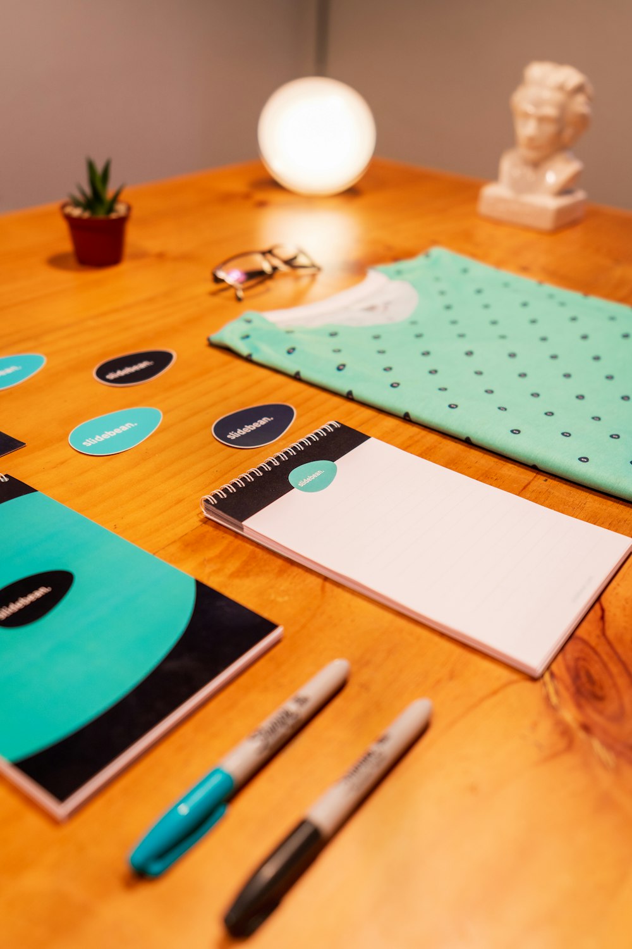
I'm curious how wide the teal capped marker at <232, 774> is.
Around 1.2 cm.

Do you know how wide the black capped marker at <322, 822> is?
Around 1.2 cm.

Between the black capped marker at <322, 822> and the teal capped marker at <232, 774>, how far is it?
Around 3.8 cm.

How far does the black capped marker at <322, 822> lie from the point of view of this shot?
Around 43.1 cm.

